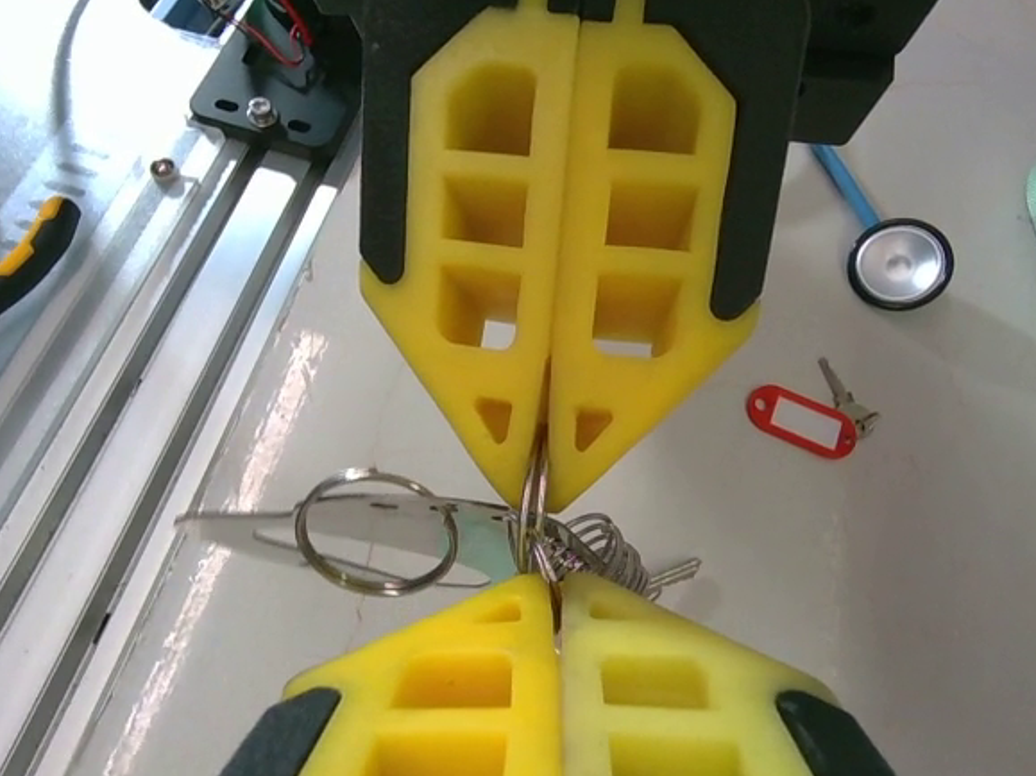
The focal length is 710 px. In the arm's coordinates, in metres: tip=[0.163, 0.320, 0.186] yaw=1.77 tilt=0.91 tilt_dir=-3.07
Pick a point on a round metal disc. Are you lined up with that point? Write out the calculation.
Round metal disc: at (902, 258)
Spot straight below the gripper: (472, 656)
Error right in the image: about 0.193 m
Error up in the image: about 0.178 m
Image right, in the arm's axes = (cos(yaw), sin(yaw)) = (cos(1.77), sin(1.77)) = (-0.198, 0.980)
Image up, in the arm's axes = (-sin(yaw), cos(yaw)) = (-0.980, -0.198)
Move = error right * image right + error up * image up = 0.193 * (-0.198, 0.980) + 0.178 * (-0.980, -0.198) = (-0.213, 0.154) m
New position = tip + move = (0.163, 0.320) + (-0.213, 0.154) = (-0.050, 0.474) m
Length of the move = sqrt((-0.213)^2 + 0.154^2) = 0.263 m
Lined up (within 0.02 m)? 0.263 >= 0.02, so no
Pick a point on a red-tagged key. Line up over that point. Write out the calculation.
Red-tagged key: at (804, 422)
Spot straight below the gripper: (472, 656)
Error right in the image: about 0.138 m
Error up in the image: about 0.097 m
Image right, in the arm's axes = (cos(yaw), sin(yaw)) = (cos(1.77), sin(1.77)) = (-0.198, 0.980)
Image up, in the arm's axes = (-sin(yaw), cos(yaw)) = (-0.980, -0.198)
Move = error right * image right + error up * image up = 0.138 * (-0.198, 0.980) + 0.097 * (-0.980, -0.198) = (-0.122, 0.116) m
New position = tip + move = (0.163, 0.320) + (-0.122, 0.116) = (0.041, 0.436) m
Length of the move = sqrt((-0.122)^2 + 0.116^2) = 0.168 m
Lined up already (within 0.02 m)? 0.168 >= 0.02, so no
